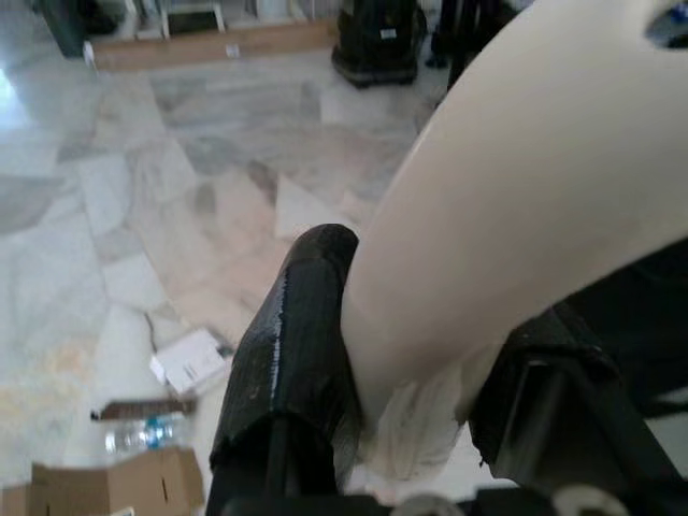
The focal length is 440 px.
**Question:** How far apart are the point at [515, 114] and the point at [104, 258] in real space, point to point? I need it in cm. Return JSON.
**Answer:** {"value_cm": 117.0}

**Question:** need distance the point at [292, 421] to the point at [632, 486]
I need it in cm. Return JSON.
**Answer:** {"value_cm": 6.9}

**Question:** What's the camera's distance to the point at [292, 421]? I need it in cm. Return JSON.
**Answer:** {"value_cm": 9.2}

